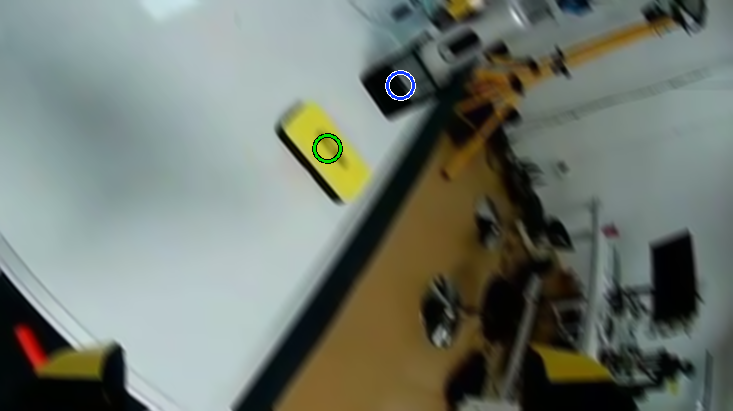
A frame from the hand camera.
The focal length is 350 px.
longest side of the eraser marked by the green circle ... 12 centimetres.
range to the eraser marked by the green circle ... 37 centimetres.
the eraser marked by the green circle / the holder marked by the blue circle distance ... 16 centimetres.
